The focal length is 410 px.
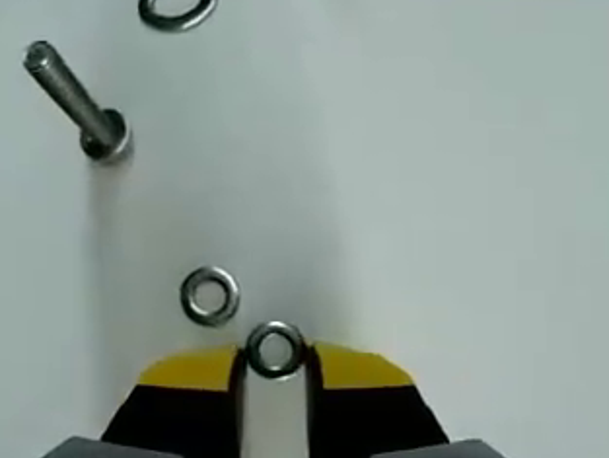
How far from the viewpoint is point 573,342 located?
0.138m

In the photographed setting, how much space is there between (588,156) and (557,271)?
57 mm

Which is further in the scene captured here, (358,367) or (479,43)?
(479,43)

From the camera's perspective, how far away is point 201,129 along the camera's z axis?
143 millimetres

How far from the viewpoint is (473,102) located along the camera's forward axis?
0.505 feet

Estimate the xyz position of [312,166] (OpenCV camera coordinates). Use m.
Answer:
(0.003, -0.022, 0.143)

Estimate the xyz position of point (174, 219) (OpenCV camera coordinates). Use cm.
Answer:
(-4.4, -0.3, 13.6)

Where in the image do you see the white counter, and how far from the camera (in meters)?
(545, 147), 0.153 meters

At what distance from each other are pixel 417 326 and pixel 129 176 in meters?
0.114

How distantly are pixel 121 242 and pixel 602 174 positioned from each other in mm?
204

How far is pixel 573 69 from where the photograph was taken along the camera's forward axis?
16.4 centimetres

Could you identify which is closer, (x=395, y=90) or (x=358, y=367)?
(x=358, y=367)

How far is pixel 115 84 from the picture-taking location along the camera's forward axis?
14.4cm

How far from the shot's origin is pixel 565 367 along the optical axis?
13.6 cm

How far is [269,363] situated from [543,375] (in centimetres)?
10.6

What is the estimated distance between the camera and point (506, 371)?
0.134 meters

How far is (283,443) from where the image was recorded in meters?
0.125
